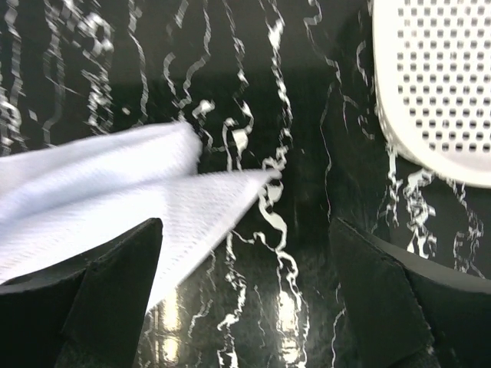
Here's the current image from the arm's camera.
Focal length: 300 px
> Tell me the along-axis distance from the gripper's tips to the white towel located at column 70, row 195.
About 8.9 cm
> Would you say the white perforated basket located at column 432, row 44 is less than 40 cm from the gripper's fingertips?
Yes
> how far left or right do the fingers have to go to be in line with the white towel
Left by 16.1 cm
